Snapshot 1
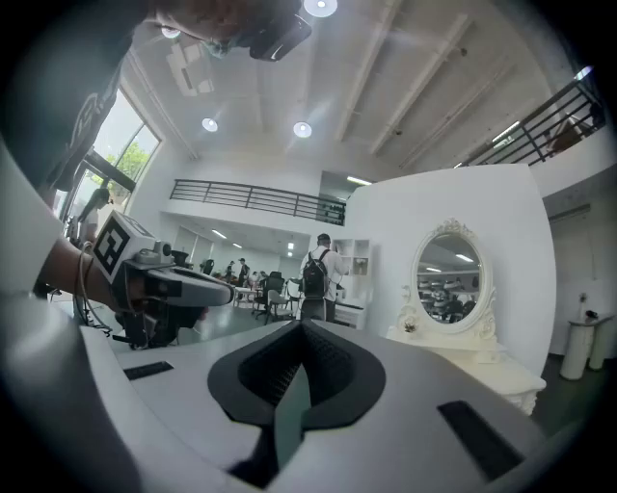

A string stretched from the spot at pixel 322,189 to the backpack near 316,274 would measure 4.05 m.
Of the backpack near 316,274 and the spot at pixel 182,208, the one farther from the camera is the spot at pixel 182,208.
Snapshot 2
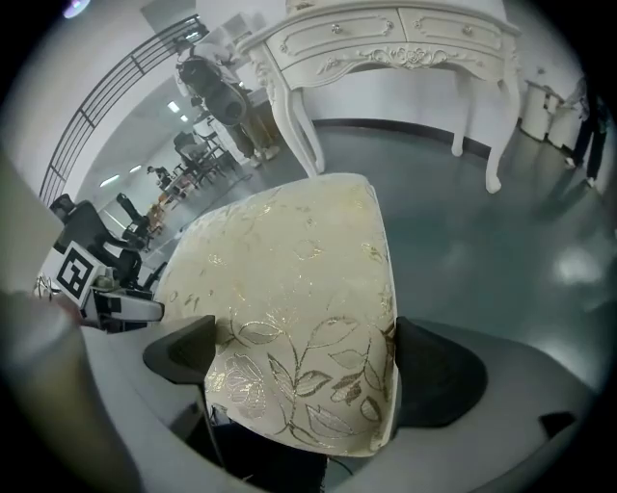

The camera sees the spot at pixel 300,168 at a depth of 1.11 m.
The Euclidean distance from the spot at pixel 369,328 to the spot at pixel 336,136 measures 1.71 m.
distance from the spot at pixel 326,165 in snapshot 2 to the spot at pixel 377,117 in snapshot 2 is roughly 0.79 m
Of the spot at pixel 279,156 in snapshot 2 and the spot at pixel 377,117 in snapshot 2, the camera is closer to the spot at pixel 377,117 in snapshot 2.
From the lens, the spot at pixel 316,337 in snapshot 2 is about 0.07 m away.
